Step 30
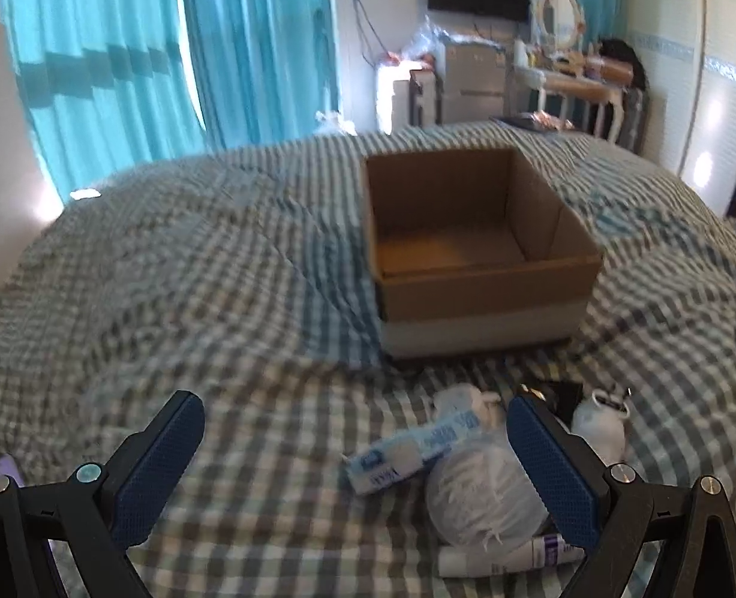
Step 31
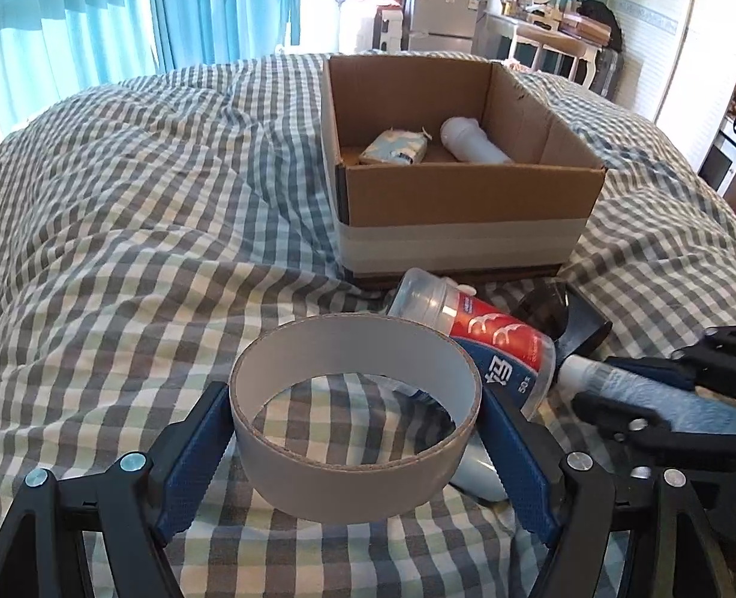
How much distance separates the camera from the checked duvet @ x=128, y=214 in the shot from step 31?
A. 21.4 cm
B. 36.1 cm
A. 21.4 cm

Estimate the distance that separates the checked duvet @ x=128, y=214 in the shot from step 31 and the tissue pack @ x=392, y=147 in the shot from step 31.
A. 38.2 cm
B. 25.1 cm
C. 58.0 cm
B. 25.1 cm

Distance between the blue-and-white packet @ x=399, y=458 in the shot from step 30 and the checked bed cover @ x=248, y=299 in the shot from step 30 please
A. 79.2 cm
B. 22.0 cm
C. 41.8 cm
B. 22.0 cm

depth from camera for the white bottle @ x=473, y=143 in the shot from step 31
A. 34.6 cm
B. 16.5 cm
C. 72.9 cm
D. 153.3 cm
A. 34.6 cm

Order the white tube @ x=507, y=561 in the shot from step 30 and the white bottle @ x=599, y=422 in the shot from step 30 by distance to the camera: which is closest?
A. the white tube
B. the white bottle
A. the white tube

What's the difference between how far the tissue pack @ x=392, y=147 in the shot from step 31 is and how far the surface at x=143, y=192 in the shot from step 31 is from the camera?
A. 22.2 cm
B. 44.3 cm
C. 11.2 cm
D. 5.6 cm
C. 11.2 cm

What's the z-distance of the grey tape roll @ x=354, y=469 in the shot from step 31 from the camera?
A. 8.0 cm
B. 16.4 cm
A. 8.0 cm

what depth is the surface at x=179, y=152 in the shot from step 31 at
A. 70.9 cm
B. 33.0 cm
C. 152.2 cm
B. 33.0 cm

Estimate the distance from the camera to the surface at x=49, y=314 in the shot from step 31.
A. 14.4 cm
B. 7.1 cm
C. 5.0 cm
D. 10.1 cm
A. 14.4 cm

